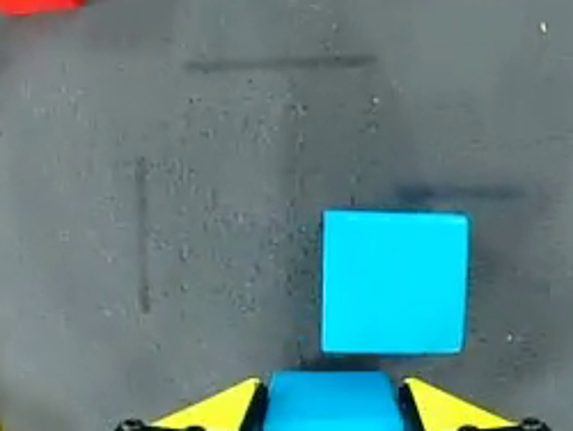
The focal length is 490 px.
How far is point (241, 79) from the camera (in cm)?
12.7
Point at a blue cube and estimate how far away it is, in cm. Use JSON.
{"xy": [393, 294], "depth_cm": 9.9}
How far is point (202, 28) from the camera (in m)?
0.127
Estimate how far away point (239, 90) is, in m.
0.127
